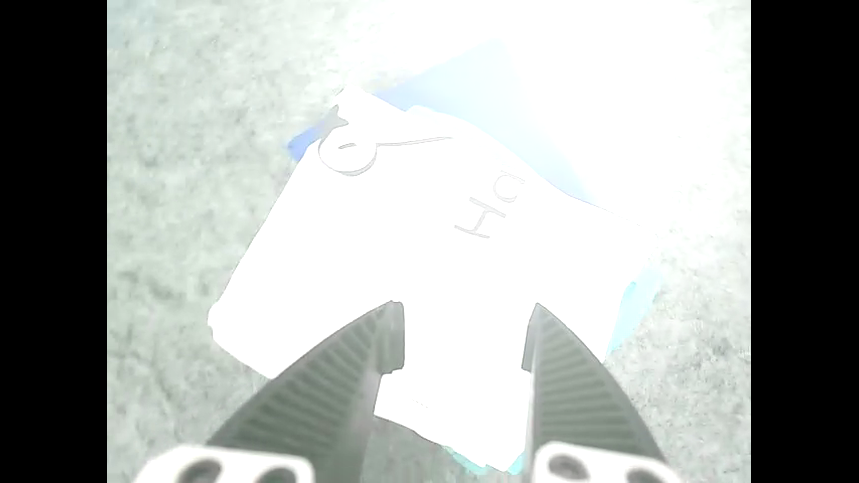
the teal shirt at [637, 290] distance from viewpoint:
23 cm
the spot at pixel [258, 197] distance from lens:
26 cm
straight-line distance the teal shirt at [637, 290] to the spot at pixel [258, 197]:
21 cm
